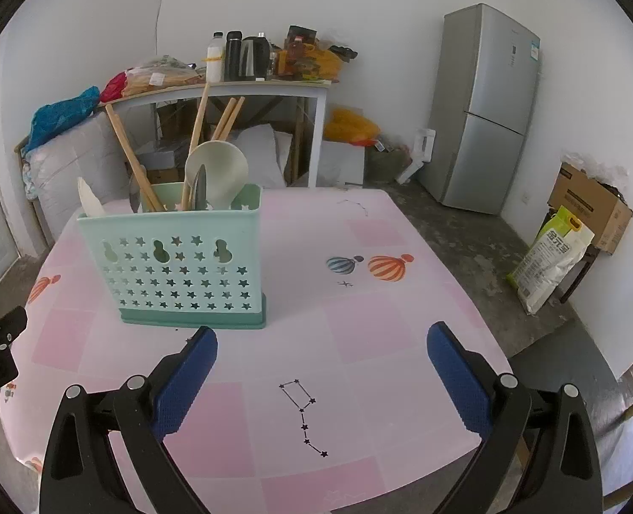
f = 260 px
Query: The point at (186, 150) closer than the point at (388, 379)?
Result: no
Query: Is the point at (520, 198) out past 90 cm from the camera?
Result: yes
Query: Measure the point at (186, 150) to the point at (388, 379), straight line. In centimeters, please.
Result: 148.2 cm or so.
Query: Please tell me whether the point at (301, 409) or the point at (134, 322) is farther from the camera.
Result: That would be the point at (134, 322).
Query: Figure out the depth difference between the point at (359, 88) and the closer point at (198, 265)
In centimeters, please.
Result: Estimated 155.6 cm.
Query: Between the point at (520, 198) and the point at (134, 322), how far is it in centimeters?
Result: My estimate is 233.6 cm.
